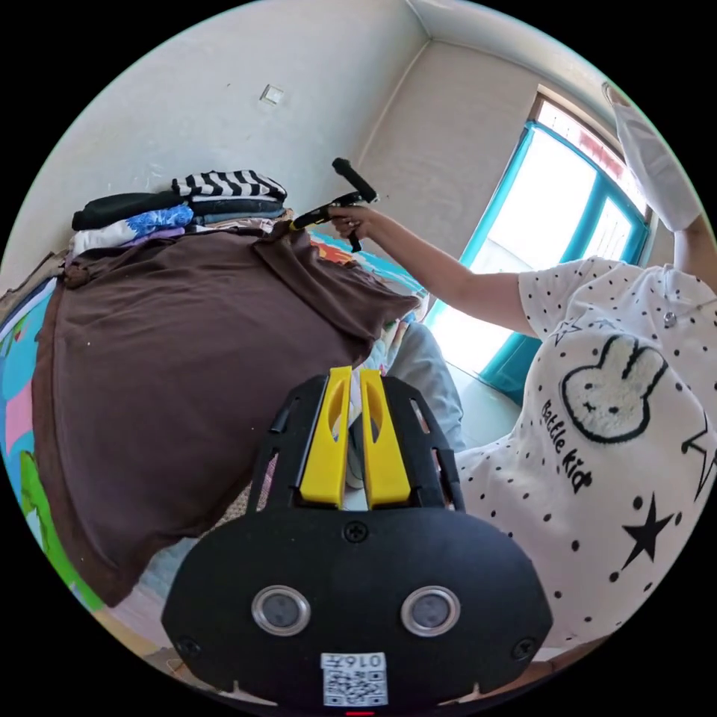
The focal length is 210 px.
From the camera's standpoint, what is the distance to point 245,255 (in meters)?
0.427

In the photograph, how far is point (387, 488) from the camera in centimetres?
6.2

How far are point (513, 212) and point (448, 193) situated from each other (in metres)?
0.577

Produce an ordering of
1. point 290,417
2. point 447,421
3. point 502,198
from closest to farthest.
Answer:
point 290,417, point 447,421, point 502,198

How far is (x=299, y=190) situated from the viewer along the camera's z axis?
1089 millimetres

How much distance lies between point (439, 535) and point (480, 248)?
1.861 metres

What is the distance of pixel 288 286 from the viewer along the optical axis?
37.7cm

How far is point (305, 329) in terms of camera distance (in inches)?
11.94

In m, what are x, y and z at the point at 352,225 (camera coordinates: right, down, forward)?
(-0.019, -0.294, 0.385)

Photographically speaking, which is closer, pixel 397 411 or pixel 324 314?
pixel 397 411

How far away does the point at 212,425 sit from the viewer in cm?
16.4

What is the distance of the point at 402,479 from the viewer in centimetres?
6.4

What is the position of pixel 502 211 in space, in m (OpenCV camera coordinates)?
(1.152, -1.253, 1.205)

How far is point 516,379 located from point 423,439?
2.243m

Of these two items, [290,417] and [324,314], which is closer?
[290,417]

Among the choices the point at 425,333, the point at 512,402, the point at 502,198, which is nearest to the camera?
the point at 425,333

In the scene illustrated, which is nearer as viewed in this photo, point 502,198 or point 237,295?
point 237,295

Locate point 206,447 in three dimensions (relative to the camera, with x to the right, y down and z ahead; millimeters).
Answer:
(-138, 73, 150)

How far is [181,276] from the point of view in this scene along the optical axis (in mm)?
297

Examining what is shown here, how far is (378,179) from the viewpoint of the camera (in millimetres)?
1360

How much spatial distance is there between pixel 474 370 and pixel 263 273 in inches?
83.60

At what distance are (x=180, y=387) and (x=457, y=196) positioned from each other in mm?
1911

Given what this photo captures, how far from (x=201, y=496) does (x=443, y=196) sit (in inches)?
77.32
